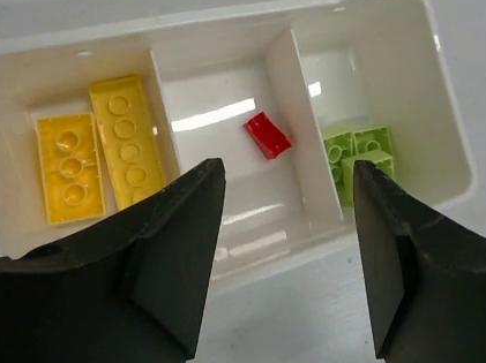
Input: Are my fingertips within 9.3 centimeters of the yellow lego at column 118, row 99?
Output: No.
